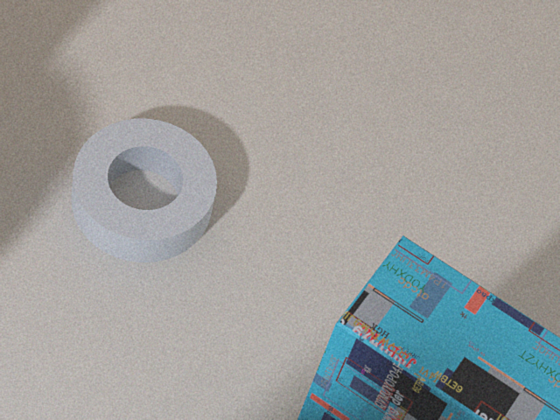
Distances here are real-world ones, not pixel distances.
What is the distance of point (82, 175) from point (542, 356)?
0.255 meters

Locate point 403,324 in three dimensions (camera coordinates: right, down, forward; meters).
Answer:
(0.037, 0.034, 0.461)

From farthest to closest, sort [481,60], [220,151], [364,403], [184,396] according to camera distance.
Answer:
[481,60], [220,151], [184,396], [364,403]

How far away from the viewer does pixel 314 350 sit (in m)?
0.646

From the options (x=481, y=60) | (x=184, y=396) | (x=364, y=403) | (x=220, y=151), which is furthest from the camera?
(x=481, y=60)

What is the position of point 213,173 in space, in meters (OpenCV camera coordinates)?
(-0.029, -0.016, 0.661)

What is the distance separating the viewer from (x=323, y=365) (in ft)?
1.576

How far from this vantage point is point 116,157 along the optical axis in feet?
2.163

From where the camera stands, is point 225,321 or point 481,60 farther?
point 481,60

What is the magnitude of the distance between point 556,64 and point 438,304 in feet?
1.015

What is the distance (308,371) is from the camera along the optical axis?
640mm

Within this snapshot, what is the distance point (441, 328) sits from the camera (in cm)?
46.2

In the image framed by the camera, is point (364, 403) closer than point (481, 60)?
Yes

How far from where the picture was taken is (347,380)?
0.478 metres

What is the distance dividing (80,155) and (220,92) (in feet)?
0.274

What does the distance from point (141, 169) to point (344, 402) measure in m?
0.220

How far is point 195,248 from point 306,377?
7.4 cm

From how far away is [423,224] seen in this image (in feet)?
2.252

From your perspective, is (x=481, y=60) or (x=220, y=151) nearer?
(x=220, y=151)

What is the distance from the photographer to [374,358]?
45.9cm

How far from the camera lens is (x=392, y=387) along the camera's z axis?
46.5 centimetres

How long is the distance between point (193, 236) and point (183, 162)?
3.3cm

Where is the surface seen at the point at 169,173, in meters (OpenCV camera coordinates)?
(-0.048, -0.016, 0.673)
